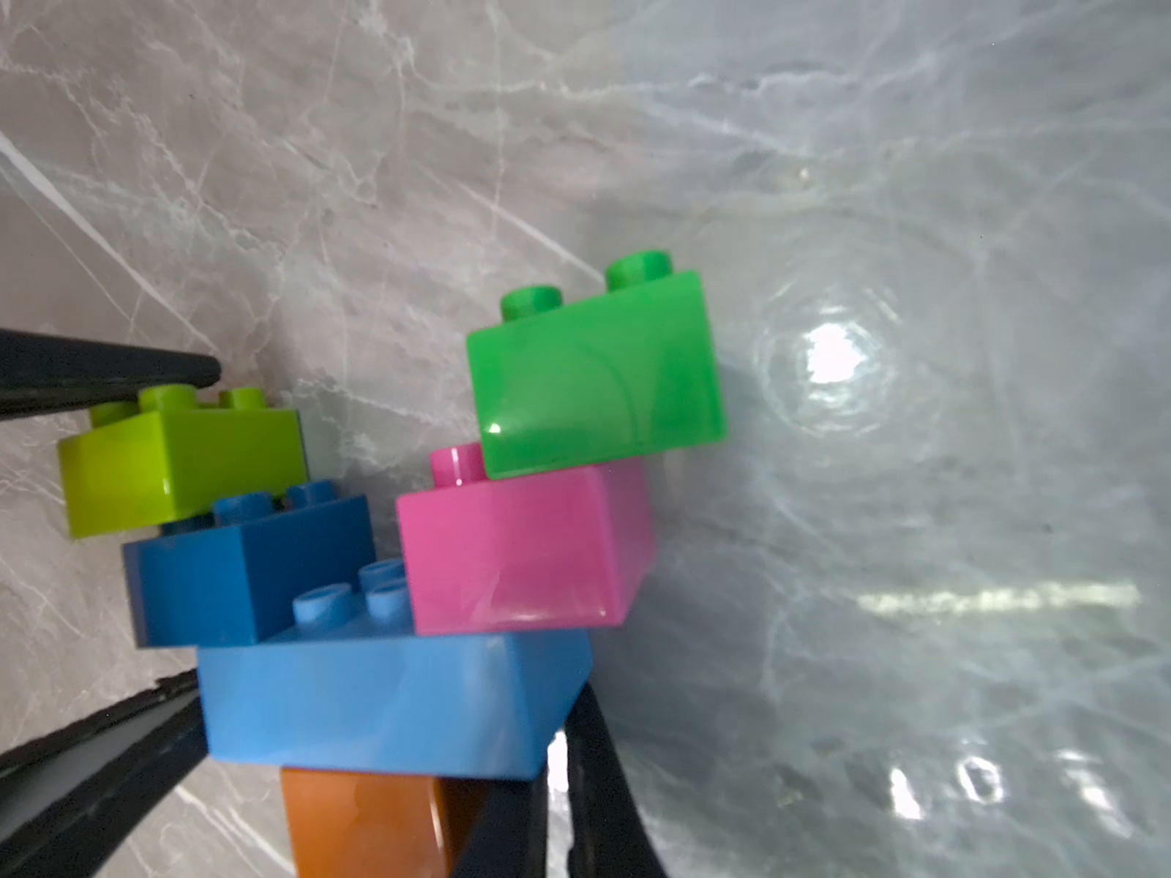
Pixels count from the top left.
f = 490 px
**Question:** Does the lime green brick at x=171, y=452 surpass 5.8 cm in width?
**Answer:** Nope.

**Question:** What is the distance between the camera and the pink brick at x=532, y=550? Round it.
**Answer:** Approximately 7 cm.

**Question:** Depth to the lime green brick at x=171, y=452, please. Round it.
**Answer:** Approximately 9 cm.

